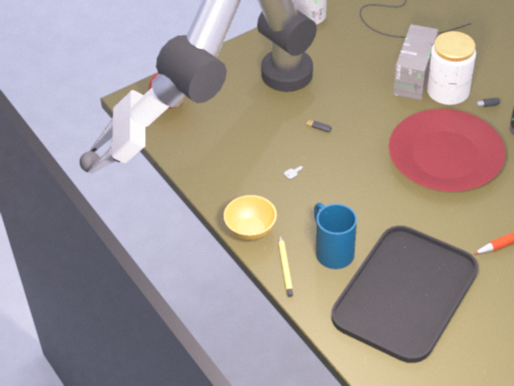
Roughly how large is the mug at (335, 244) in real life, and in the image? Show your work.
True size ≈ 11.5 cm
Edge pixels: (335, 204), (335, 268)
Size in the image = 268 - 204 = 64 px
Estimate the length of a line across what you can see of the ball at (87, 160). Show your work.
True size ≈ 3.7 cm
Edge pixels: (81, 167), (94, 152)
Size in the image = √((94 - 81)² + (167 - 152)²) = 20 px
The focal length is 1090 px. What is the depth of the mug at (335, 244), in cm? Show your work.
Depth = focal length · true size / size in the image = 1090 · 11.5 / 64 = 195.9 cm
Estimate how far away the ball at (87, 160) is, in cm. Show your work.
Depth = focal length · true size / size in the image = 1090 · 3.7 / 20 = 201.7 cm
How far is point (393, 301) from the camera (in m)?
1.886
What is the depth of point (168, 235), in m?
2.959
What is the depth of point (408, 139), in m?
2.141
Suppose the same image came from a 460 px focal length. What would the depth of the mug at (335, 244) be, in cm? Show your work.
Depth = focal length · true size / size in the image = 460 · 11.5 / 64 = 82.7 cm
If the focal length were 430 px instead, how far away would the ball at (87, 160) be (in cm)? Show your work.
Depth = focal length · true size / size in the image = 430 · 3.7 / 20 = 79.5 cm
